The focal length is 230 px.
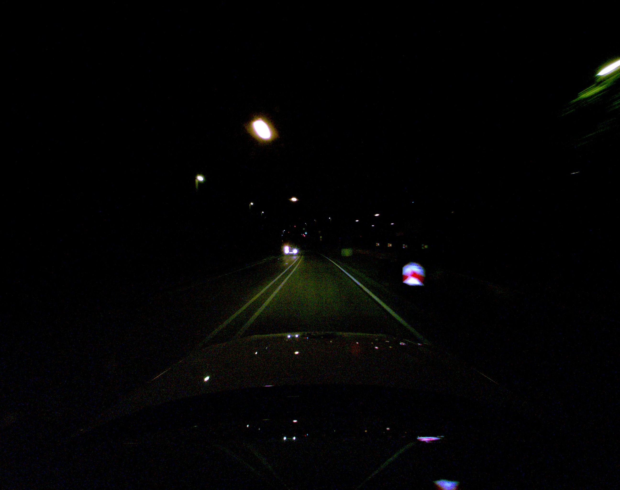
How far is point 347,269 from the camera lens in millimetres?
14529

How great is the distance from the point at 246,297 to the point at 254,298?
16.5 inches

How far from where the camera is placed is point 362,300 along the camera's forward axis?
6458mm

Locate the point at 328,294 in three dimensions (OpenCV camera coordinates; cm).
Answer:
(43, 158, 731)

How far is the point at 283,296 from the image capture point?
7011mm

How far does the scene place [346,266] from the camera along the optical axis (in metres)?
15.8

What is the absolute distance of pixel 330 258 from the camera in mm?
26073

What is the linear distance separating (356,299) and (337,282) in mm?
2928

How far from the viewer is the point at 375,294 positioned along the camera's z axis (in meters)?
7.12

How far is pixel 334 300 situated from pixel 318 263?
13.5m

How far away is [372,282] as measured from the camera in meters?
8.68

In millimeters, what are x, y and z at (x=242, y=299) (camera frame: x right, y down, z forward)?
(-2079, 1599, 6722)

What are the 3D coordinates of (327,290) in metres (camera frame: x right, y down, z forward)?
(0.43, 1.57, 7.87)

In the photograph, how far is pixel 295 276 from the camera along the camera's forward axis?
11393 millimetres

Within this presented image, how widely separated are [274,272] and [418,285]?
8.82 m

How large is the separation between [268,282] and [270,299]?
3039 mm

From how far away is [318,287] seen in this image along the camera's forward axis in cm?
843
